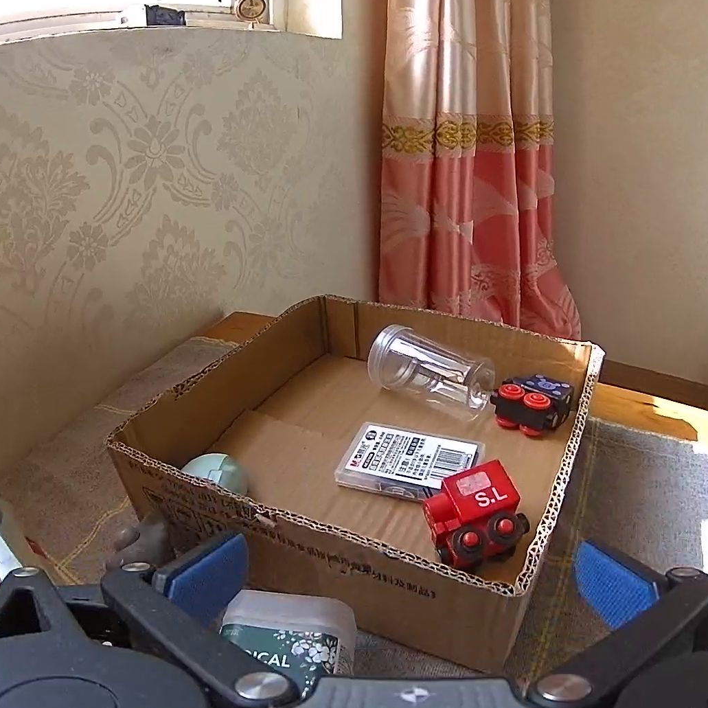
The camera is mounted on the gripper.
- Hit the red toy train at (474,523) sideways toward the farthest side edge of the frame. Which way is that, right or left?
= left
- If the red toy train were knocked straight sideways toward the closer of the photo's left and right edges, which edge would it head for, left or right?
= right
